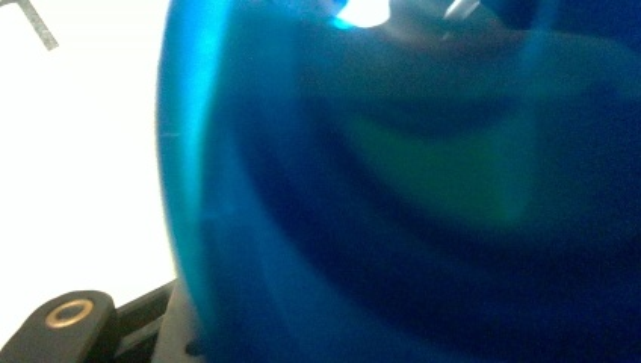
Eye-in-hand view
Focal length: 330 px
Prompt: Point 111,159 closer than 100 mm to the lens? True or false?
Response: False.

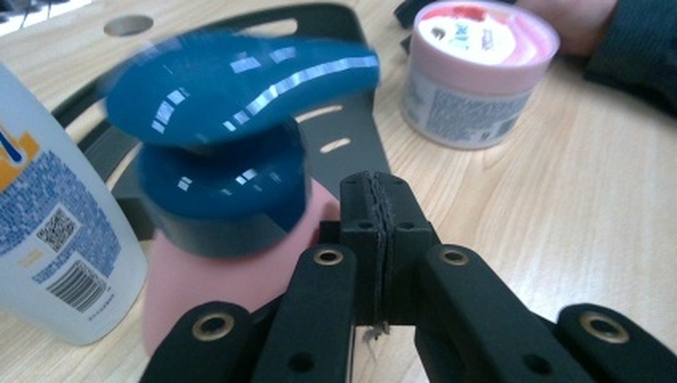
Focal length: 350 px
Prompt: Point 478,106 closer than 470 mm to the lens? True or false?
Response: True.

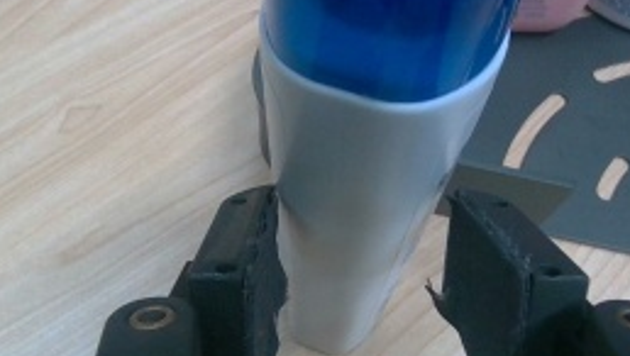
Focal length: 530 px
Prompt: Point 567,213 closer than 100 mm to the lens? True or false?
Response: False.

